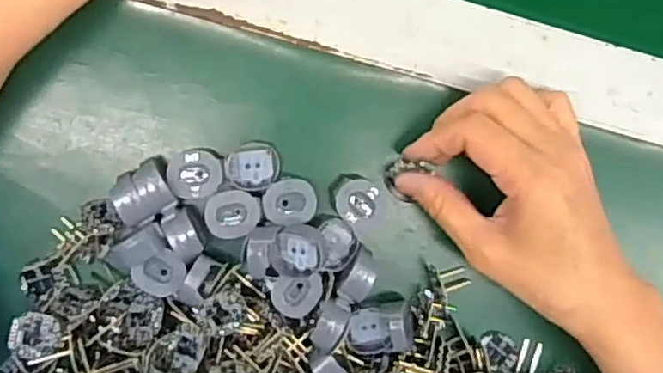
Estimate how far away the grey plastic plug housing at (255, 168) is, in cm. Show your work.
Edges: (223, 167), (280, 167)
True size ≈ 3.1 cm
Size in the image = 280 - 223 = 57 px
Focal length ≈ 660 px
Distance from the camera = focal length × true size / size in the image = 660 × 3.1 / 57 = 35.9 cm
